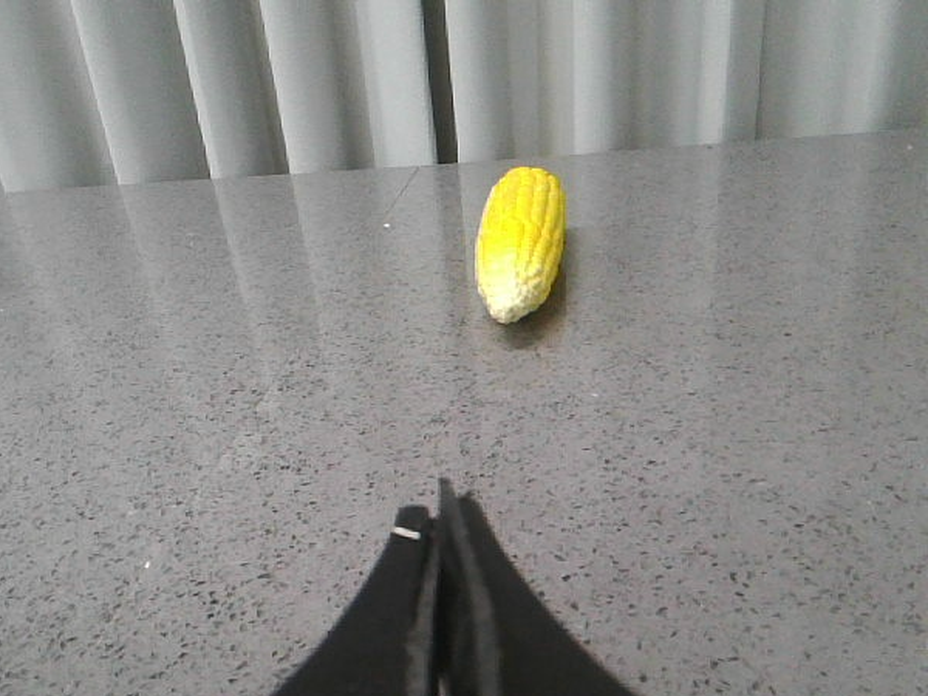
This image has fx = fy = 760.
After going 19 cm forward, am I still short of the corn seen at (520, 235)? Yes or no?
yes
Does the corn seen at (520, 235) sit on the left-hand side of the gripper in this picture? Yes or no?
no
